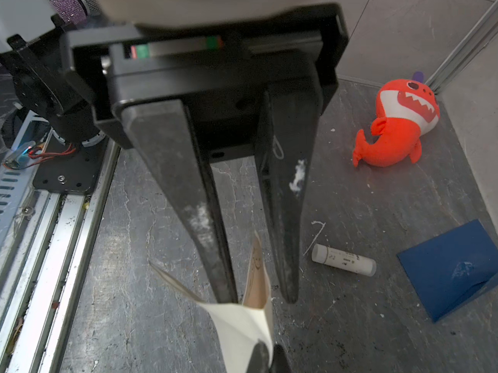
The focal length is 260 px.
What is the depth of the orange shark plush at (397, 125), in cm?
49.8
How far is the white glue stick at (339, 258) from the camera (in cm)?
41.0
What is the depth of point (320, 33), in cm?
10.2
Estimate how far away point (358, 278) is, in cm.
40.5
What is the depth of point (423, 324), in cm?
39.8
